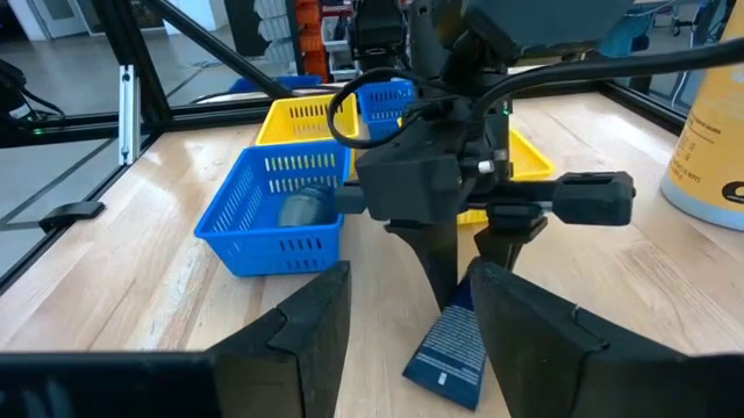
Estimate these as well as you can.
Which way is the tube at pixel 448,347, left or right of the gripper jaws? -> right
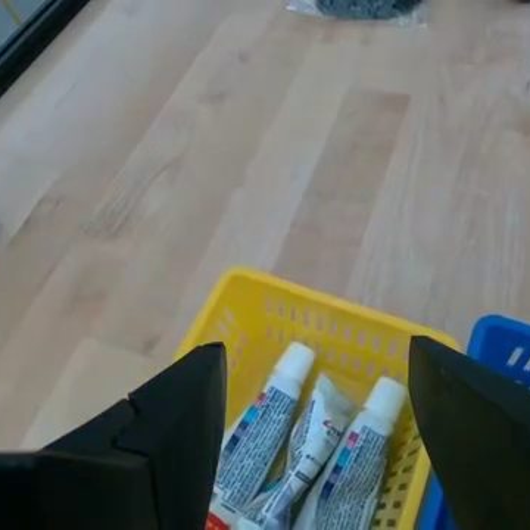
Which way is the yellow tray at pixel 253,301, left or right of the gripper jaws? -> left
